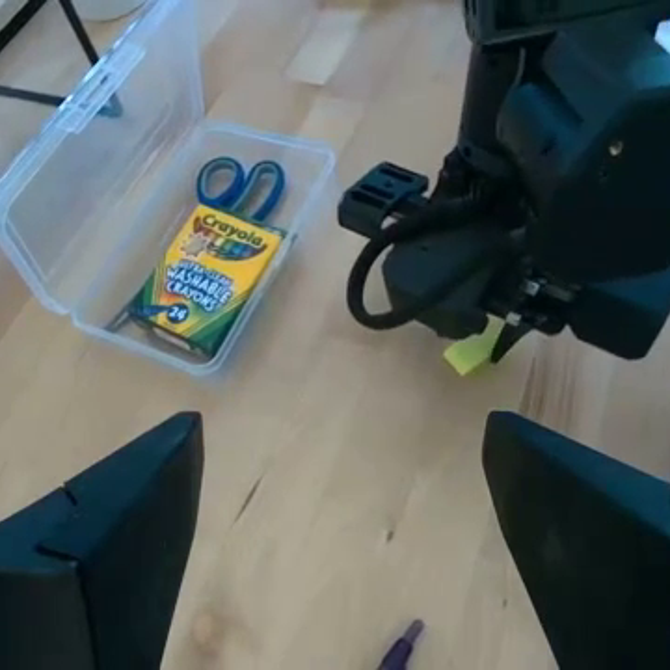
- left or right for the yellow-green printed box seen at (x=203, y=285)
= left
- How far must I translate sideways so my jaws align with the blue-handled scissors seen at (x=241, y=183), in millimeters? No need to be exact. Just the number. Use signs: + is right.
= -48
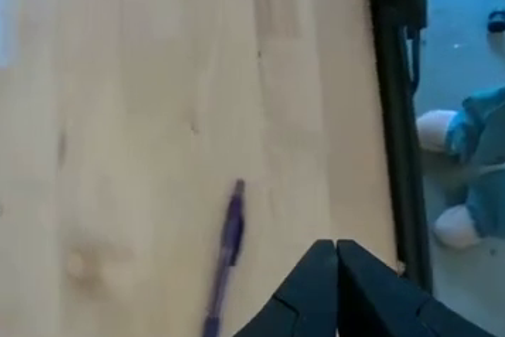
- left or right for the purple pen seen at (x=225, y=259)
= left
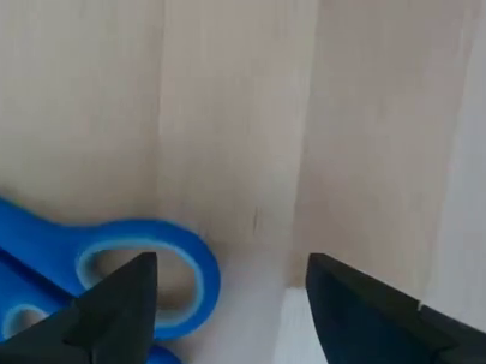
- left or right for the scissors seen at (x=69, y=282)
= left
